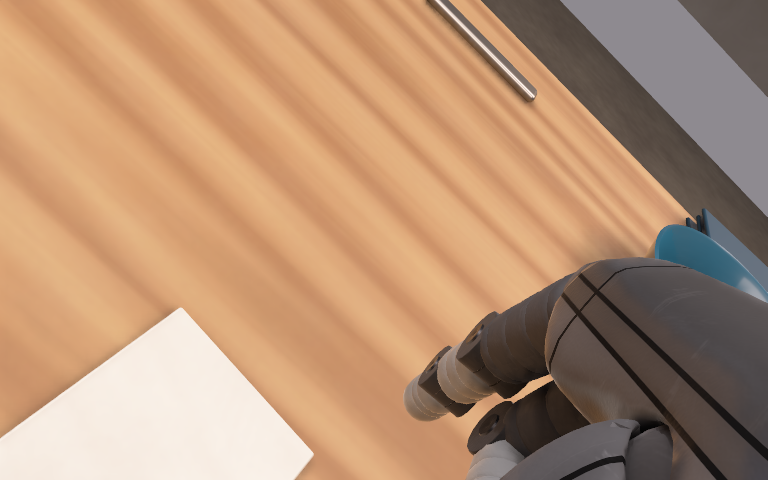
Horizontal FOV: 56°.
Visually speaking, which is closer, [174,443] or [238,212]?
[174,443]

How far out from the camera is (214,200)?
0.295 meters

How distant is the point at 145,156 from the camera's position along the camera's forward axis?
0.933 feet

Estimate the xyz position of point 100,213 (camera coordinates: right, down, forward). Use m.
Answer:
(-0.100, -0.009, 0.257)

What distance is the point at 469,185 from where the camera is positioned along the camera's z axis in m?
0.431

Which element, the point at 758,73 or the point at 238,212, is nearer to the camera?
the point at 238,212

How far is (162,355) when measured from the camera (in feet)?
0.780

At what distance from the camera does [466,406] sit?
166mm

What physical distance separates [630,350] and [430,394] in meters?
0.087

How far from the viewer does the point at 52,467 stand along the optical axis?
0.198m

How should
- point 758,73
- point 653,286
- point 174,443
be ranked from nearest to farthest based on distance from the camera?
point 653,286 → point 174,443 → point 758,73

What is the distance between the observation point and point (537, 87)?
58.8cm

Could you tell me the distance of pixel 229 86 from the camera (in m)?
0.341

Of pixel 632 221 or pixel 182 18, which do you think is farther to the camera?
pixel 632 221

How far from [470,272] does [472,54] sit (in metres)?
0.224

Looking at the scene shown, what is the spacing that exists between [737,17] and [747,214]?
2.619 metres

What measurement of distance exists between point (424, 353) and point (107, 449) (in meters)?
0.151

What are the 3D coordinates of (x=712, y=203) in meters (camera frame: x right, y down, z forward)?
(1.482, -0.165, 3.273)

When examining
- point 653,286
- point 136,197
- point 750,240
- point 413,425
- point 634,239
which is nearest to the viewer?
point 653,286

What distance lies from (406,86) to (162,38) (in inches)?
6.54

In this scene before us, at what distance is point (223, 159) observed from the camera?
311mm

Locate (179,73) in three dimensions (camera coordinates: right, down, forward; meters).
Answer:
(-0.091, -0.074, 0.324)

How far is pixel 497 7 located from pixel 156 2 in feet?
9.047
